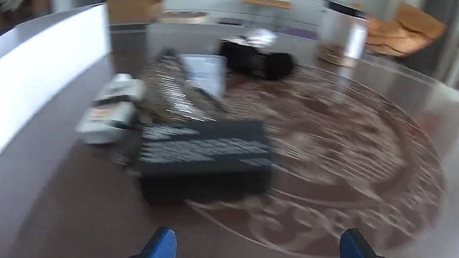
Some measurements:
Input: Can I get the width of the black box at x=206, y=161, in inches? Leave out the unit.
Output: 2.6
